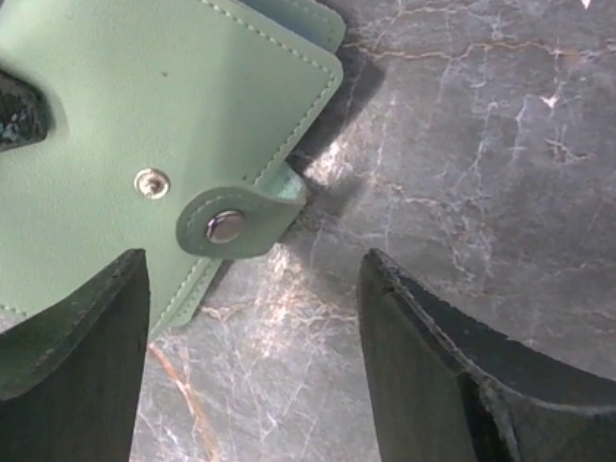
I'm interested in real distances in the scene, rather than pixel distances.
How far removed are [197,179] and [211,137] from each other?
1.2cm

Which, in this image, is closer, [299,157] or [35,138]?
[35,138]

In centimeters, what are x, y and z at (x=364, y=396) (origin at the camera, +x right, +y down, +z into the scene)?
(1.5, 4.5, 17.8)

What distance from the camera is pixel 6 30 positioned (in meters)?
0.136

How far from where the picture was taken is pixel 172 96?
146 millimetres

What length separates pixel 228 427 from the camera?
0.645 feet

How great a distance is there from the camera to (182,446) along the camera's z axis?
205 mm

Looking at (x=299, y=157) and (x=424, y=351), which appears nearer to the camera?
(x=424, y=351)

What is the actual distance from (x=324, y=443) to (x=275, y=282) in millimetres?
48

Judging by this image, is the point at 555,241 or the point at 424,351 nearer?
the point at 424,351

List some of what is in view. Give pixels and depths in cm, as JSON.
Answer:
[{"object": "sage-green card holder", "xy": [141, 160], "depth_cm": 15.2}]

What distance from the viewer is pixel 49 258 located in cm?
16.1

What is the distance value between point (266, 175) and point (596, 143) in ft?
0.253

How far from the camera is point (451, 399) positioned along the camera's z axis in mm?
80

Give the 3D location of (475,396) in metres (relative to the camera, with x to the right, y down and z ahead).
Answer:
(0.018, 0.018, 0.072)

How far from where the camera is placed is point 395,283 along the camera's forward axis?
0.120 m

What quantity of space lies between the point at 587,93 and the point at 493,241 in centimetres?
4.0

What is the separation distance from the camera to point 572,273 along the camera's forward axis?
154 mm
